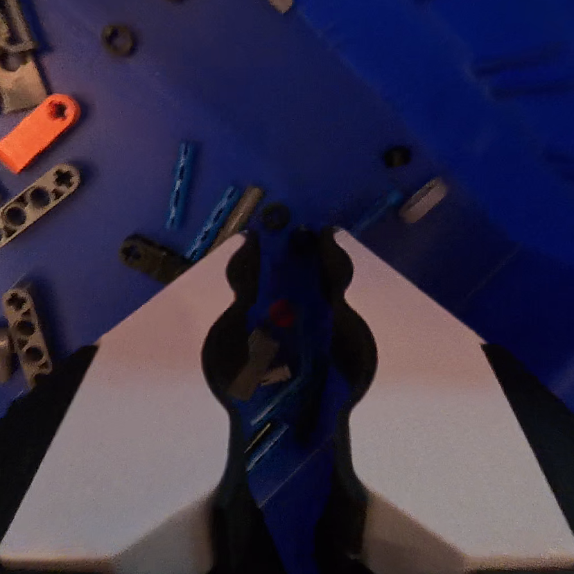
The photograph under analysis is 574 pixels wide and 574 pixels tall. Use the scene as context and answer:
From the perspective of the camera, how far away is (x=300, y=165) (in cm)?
15.6

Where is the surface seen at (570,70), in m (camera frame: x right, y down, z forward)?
(0.044, -0.034, 0.086)

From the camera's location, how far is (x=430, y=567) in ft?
0.21

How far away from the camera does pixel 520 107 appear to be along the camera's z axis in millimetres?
105

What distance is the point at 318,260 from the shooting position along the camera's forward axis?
0.17m

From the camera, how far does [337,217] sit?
0.532 feet

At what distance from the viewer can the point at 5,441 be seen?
7.7cm

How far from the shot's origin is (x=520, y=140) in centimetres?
11.5

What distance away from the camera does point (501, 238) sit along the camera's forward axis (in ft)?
0.56

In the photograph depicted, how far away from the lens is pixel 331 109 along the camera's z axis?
153mm
